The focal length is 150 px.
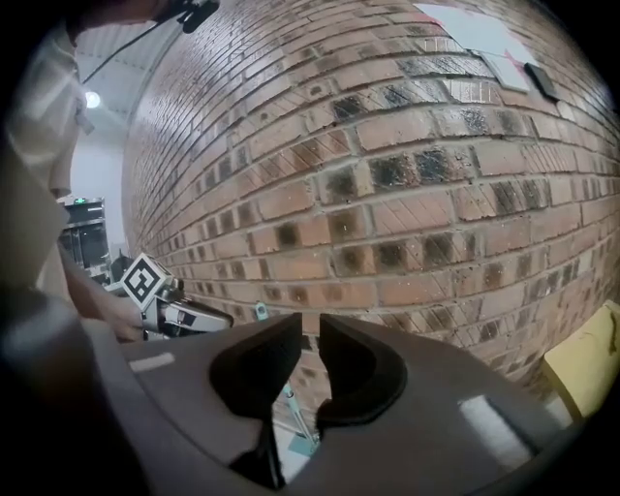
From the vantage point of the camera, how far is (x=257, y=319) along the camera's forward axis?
0.337 metres

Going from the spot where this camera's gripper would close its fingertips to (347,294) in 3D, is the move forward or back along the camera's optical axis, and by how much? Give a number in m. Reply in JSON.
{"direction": "forward", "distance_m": 0.128}

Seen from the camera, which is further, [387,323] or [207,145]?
[207,145]

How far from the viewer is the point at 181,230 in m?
0.424

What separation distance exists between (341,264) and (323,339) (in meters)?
0.144

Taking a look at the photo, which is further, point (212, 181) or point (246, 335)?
point (212, 181)

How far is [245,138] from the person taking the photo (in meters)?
0.255

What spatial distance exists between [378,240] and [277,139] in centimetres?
24.5

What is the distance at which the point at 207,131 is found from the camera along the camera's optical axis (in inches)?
11.74

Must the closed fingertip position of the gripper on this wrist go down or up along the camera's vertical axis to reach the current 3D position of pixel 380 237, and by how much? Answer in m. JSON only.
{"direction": "up", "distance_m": 0.061}

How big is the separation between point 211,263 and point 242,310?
0.520 feet

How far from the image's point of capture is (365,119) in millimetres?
172

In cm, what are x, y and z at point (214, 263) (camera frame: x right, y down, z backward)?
(-26.7, 5.5, -36.4)

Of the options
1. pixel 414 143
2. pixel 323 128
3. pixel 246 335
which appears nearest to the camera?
pixel 246 335

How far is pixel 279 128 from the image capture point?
0.225 m

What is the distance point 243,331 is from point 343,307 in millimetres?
207

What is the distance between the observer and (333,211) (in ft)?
0.718

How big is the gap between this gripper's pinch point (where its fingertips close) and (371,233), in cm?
15.2

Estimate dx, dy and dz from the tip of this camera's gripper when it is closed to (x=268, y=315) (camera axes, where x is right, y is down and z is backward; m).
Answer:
(-0.091, 0.117, -0.210)

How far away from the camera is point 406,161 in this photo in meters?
0.166

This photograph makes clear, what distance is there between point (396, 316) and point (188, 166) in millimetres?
662

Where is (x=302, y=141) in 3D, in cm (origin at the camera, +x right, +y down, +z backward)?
(-1.3, -16.8, -21.4)

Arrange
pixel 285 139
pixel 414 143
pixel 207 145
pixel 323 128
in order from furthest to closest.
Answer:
1. pixel 207 145
2. pixel 285 139
3. pixel 323 128
4. pixel 414 143

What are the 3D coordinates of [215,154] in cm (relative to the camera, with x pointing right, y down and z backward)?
(-23.8, -22.2, -29.6)

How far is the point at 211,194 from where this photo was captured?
32.1 cm

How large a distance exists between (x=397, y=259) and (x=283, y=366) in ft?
0.641

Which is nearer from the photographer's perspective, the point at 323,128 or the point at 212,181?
the point at 323,128
